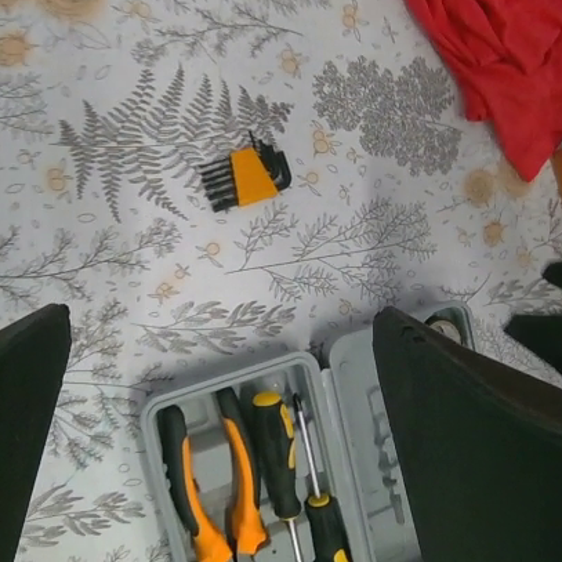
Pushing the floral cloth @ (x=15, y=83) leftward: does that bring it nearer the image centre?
No
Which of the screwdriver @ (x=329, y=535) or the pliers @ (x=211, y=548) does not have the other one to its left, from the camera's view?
The pliers
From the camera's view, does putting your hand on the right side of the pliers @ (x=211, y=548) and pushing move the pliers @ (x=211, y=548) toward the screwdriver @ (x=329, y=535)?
No
